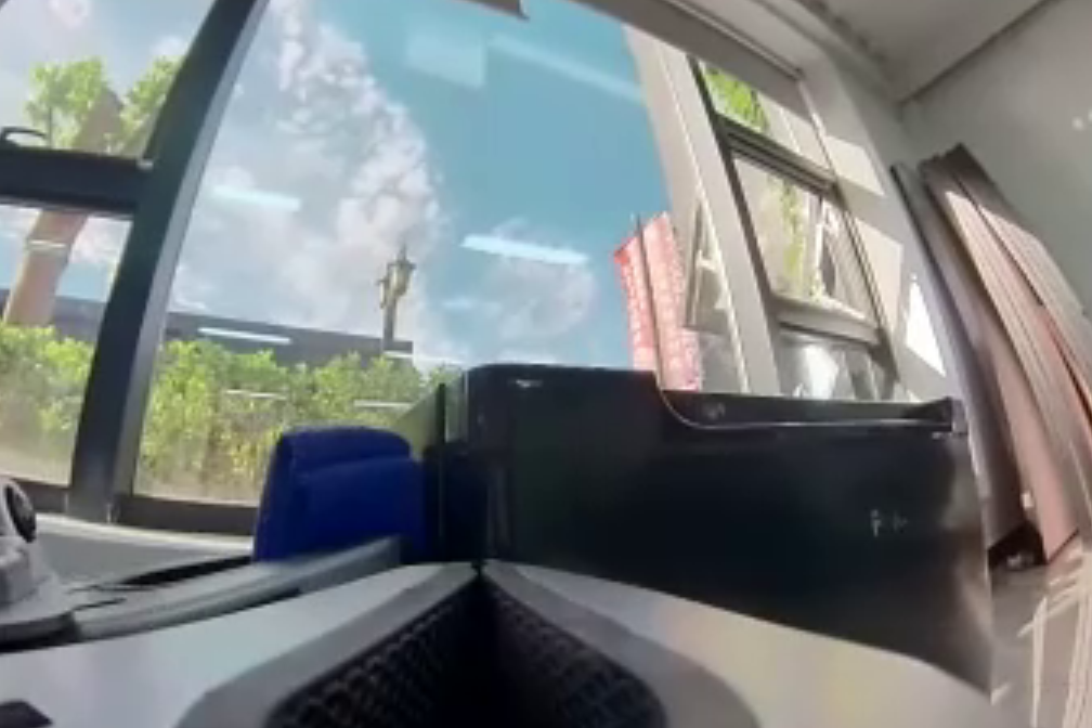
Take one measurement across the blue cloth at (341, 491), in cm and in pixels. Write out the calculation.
True span ≈ 5.0 cm
Edge pixels: (265, 495), (424, 488)
Span in pixels = √((424 - 265)² + (495 - 488)²) = 159 px
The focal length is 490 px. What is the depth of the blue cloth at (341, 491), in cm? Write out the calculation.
Depth = focal length · true span / span in pixels = 490 · 5.0 / 159 = 15.4 cm
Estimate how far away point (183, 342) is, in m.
0.879
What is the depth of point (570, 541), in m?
0.136
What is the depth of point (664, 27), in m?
1.824
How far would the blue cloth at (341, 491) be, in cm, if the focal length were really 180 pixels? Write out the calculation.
Depth = focal length · true span / span in pixels = 180 · 5.0 / 159 = 5.7 cm
